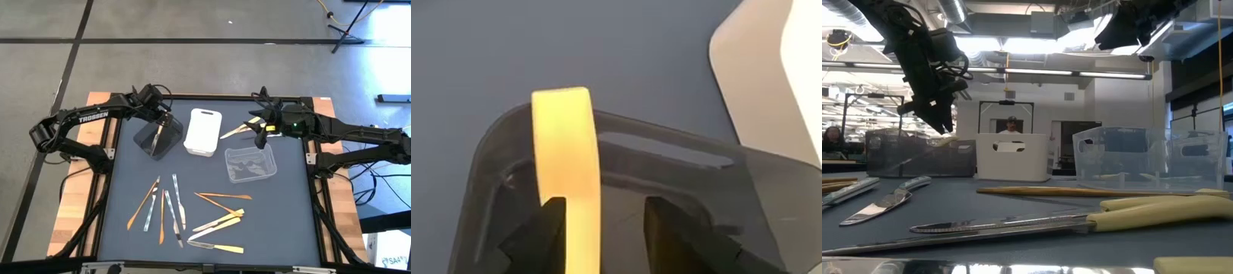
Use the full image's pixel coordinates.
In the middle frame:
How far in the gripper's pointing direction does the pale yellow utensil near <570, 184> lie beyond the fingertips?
Close to 1.2 centimetres.
